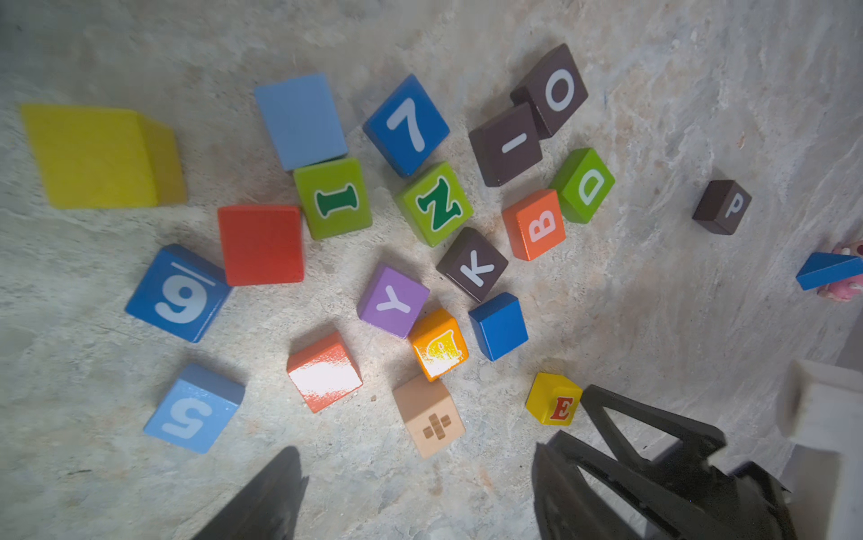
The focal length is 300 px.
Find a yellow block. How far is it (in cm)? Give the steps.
Pixel: (555, 394)
Edges: (530, 391), (575, 408)
Apparent size = sqrt((575 - 530)^2 + (408 - 391)^2) = 48 px
True size: about 3.4 cm
Distance from the camera = focal length * true size / apparent size = 300 * 3.4 / 48 = 21.2 cm
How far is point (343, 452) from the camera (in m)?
0.19
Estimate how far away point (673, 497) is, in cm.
14.3
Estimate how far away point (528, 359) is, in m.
0.22
